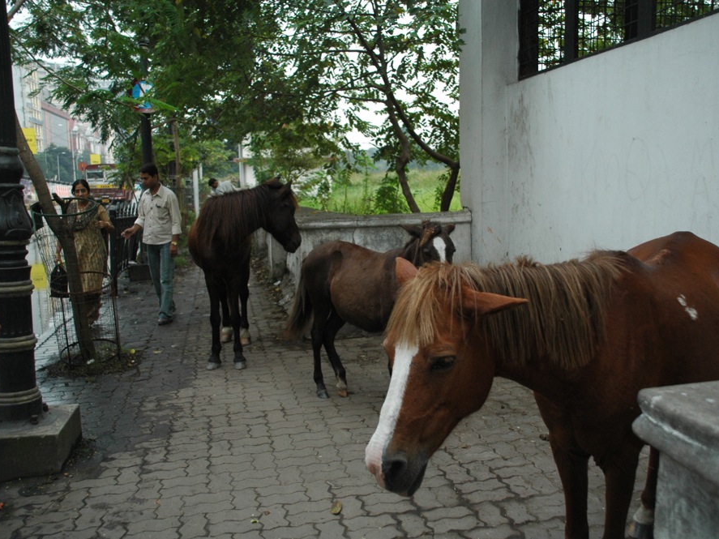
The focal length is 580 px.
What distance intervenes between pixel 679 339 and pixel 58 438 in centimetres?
379

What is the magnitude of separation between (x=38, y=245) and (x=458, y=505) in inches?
201

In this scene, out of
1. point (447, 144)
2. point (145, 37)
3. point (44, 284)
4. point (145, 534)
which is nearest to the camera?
point (145, 534)

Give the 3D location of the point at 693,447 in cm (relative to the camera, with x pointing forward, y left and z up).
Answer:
(109, -63, -34)

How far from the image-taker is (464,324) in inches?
81.1

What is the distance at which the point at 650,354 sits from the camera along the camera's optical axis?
2295 mm

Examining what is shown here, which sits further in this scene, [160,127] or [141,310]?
[160,127]

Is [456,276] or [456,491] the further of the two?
[456,491]

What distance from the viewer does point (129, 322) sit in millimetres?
8864

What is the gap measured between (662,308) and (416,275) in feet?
3.41

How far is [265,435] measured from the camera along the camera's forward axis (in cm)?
464

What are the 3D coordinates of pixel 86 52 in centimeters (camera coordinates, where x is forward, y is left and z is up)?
(852, 395, 314)

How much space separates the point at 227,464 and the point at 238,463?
8 cm

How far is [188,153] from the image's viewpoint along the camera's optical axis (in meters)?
19.2

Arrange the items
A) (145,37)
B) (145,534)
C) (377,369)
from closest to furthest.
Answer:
(145,534) → (377,369) → (145,37)

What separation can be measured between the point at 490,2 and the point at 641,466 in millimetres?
6048

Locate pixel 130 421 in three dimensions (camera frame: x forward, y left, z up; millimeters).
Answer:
(4983, 1941, -1291)

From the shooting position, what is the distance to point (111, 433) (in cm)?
474

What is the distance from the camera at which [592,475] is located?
12.1 ft

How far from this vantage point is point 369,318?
535 centimetres

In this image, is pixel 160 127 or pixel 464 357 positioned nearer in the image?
pixel 464 357

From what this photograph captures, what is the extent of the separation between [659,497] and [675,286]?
5.11 feet

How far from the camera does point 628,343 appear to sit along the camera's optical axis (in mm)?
2254
